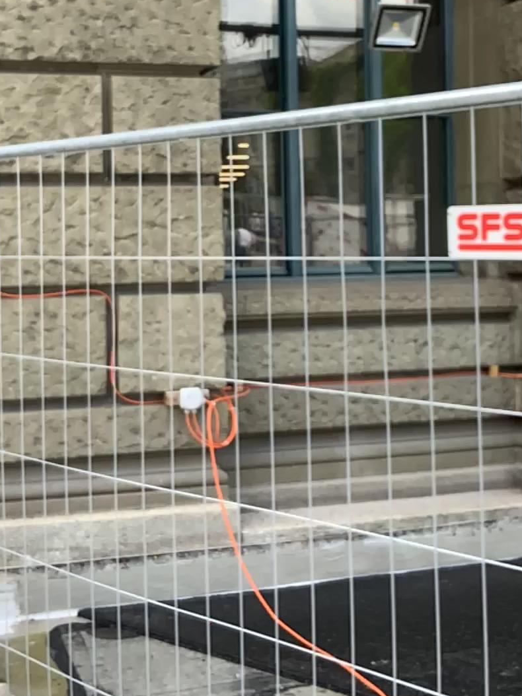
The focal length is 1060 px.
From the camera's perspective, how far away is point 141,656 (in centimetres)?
425

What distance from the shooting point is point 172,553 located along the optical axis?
491 cm

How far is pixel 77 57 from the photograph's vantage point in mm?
4690

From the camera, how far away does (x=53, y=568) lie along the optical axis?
15.9 feet

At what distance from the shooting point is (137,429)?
16.1 feet

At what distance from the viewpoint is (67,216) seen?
4663 millimetres

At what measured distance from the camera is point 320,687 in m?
4.03
